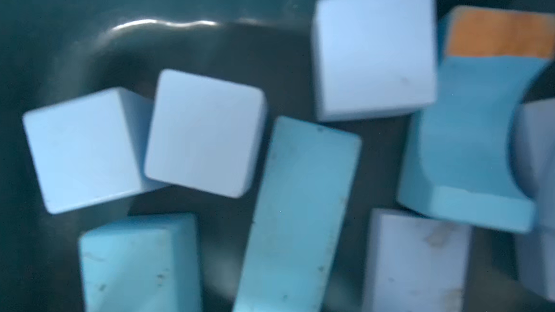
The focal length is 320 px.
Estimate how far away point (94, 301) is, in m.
0.099
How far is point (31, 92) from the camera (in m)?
0.109
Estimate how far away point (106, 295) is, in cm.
9.9
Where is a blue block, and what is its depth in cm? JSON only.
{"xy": [311, 163], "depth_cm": 10.7}
